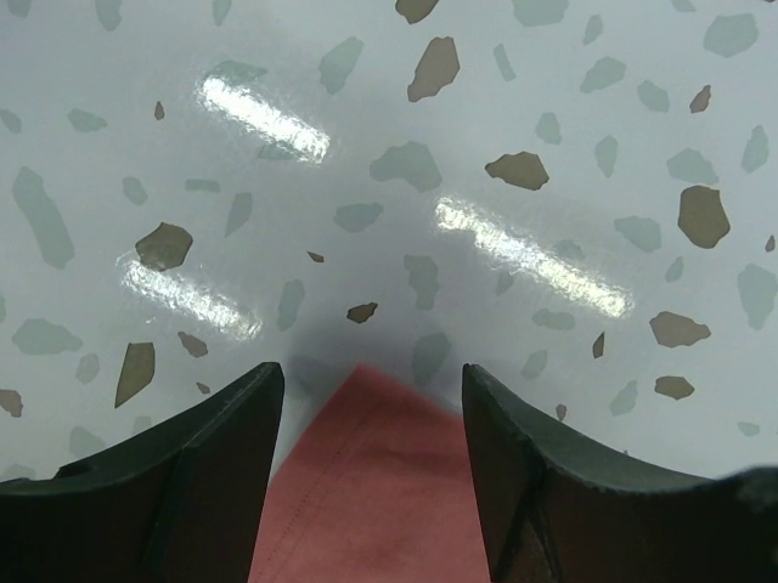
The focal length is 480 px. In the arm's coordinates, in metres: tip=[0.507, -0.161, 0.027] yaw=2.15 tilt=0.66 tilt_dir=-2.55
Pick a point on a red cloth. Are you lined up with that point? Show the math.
Red cloth: pixel (371, 498)
Going straight down, the gripper lands at: (372, 361)
Error right in the image ≈ -0.001 m
Error up in the image ≈ -0.052 m
Image right, in the arm's axes = (cos(yaw), sin(yaw)) = (cos(2.15), sin(2.15)) = (-0.547, 0.837)
Image up, in the arm's axes = (-sin(yaw), cos(yaw)) = (-0.837, -0.547)
Move = error right × image right + error up × image up = -0.001 × (-0.547, 0.837) + (-0.052) × (-0.837, -0.547) = (0.044, 0.028) m
Target = tip + move = (0.507, -0.161) + (0.044, 0.028) = (0.551, -0.133) m
Length of the move = √(0.044² + 0.028²) = 0.052 m
Lined up (within 0.02 m)? 0.052 ≥ 0.02, so no
